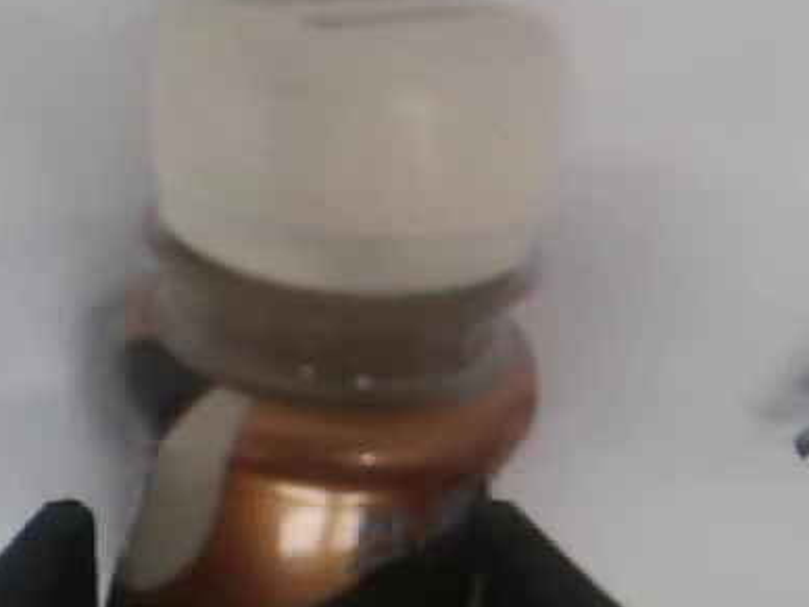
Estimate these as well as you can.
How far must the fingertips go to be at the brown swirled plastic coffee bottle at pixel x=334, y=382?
37 millimeters.
